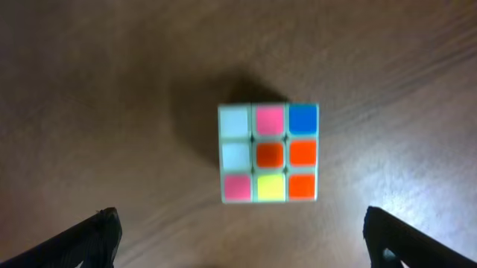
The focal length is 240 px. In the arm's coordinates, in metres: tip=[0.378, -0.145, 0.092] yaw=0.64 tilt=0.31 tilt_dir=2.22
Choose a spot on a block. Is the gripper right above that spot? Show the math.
Block: pixel (270, 182)
Where the gripper would land: (236, 184)
Error right in the image ≈ 0.019 m
Error up in the image ≈ 0.002 m
Image right, in the arm's axes = (cos(yaw), sin(yaw)) = (cos(0.64), sin(0.64)) = (0.802, 0.597)
Image up, in the arm's axes = (-sin(yaw), cos(yaw)) = (-0.597, 0.802)
Move = error right × image right + error up × image up = 0.019 × (0.802, 0.597) + 0.002 × (-0.597, 0.802) = (0.014, 0.013) m
Goal = tip + move = (0.378, -0.145) + (0.014, 0.013) = (0.392, -0.132) m
Distance to move = √(0.014² + 0.013²) = 0.019 m
Lined up (within 0.02 m)? 0.019 < 0.02, so yes
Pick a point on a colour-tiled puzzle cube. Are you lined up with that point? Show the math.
Colour-tiled puzzle cube: pixel (269, 138)
Where the gripper would land: (236, 184)
Error right in the image ≈ 0.018 m
Error up in the image ≈ 0.027 m
Image right, in the arm's axes = (cos(yaw), sin(yaw)) = (cos(0.64), sin(0.64)) = (0.802, 0.597)
Image up, in the arm's axes = (-sin(yaw), cos(yaw)) = (-0.597, 0.802)
Move = error right × image right + error up × image up = 0.018 × (0.802, 0.597) + 0.027 × (-0.597, 0.802) = (-0.002, 0.032) m
Goal = tip + move = (0.378, -0.145) + (-0.002, 0.032) = (0.376, -0.113) m
Distance to move = √((-0.002)² + 0.032²) = 0.032 m
Lined up (within 0.02 m)? 0.032 ≥ 0.02, so no
